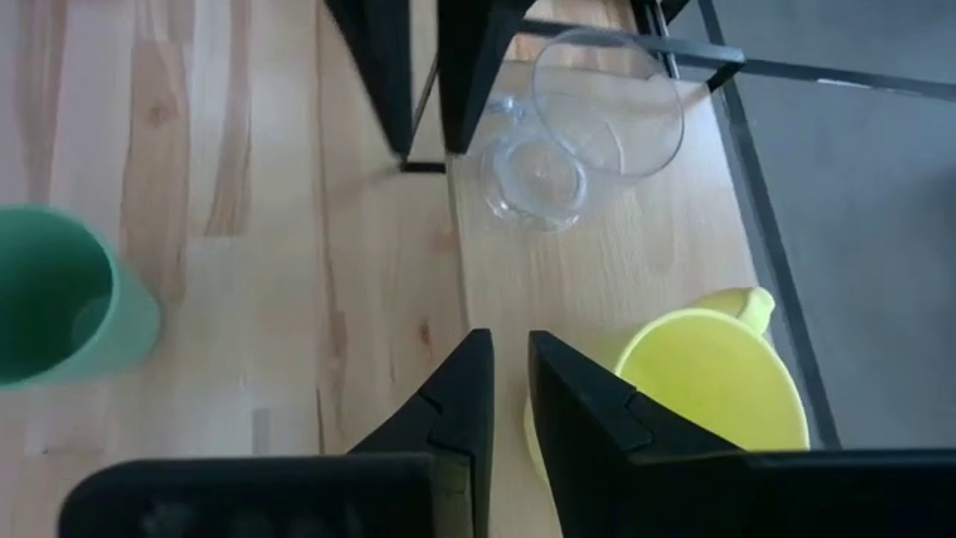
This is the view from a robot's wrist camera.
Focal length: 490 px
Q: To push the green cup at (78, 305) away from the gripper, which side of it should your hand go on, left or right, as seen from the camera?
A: right
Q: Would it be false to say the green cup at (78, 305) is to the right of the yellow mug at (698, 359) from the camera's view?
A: yes
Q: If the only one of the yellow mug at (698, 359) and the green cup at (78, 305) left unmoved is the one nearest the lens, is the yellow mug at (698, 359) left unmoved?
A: yes
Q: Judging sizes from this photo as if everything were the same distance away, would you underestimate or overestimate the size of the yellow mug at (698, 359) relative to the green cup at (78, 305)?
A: overestimate
